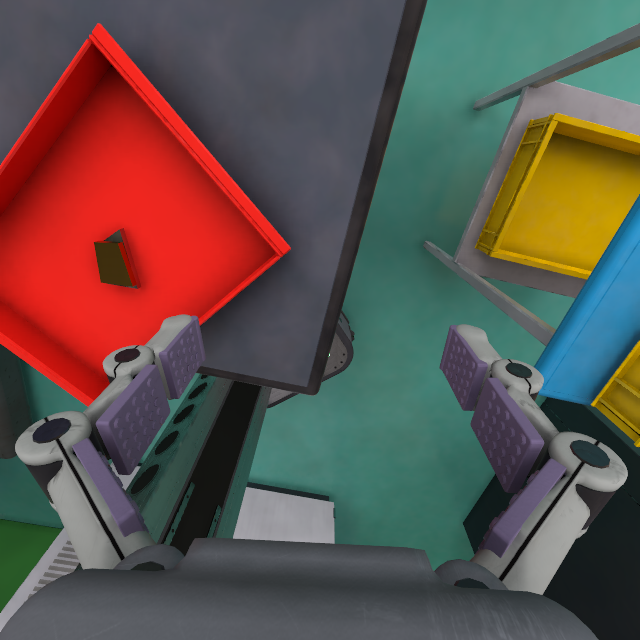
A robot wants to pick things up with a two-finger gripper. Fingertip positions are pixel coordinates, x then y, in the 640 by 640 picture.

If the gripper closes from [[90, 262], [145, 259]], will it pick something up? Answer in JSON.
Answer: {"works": true}

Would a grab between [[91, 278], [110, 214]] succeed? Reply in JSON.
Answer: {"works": false, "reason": "slips"}

